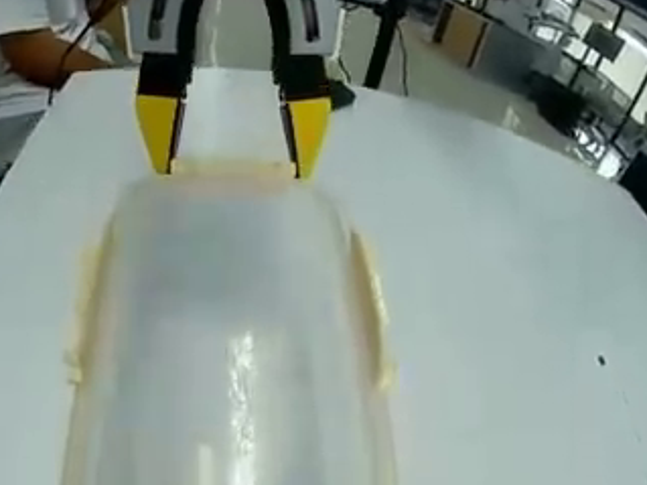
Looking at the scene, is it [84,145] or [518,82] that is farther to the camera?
[518,82]

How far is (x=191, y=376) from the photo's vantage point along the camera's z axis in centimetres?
18.0

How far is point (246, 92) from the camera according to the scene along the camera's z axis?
21.67 inches

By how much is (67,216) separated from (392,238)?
0.919 feet

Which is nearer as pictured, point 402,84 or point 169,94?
point 169,94

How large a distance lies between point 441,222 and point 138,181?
294 mm

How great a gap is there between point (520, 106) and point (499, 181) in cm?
427.4

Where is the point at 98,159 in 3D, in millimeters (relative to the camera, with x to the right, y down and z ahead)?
(-211, -93, 375)

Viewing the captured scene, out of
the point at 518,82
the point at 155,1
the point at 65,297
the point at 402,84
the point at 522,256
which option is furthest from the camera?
the point at 518,82

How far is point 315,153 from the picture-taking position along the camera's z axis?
216mm

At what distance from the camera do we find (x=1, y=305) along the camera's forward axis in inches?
9.12

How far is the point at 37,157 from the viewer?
0.36 metres

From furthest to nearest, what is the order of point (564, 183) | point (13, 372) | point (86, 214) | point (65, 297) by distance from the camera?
point (564, 183) > point (86, 214) > point (65, 297) > point (13, 372)

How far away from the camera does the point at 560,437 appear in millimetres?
285

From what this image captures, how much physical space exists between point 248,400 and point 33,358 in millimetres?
149

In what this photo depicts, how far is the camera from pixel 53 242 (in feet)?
0.93

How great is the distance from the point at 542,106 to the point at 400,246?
16.246ft

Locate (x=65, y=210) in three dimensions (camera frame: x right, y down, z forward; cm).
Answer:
(-21.0, -3.8, 31.4)

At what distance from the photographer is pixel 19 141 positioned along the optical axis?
25.86 inches

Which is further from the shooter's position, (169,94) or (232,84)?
(232,84)

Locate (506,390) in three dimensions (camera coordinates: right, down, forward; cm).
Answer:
(14.7, 10.3, 30.0)

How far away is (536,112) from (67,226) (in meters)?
4.95

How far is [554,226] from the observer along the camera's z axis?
533 mm
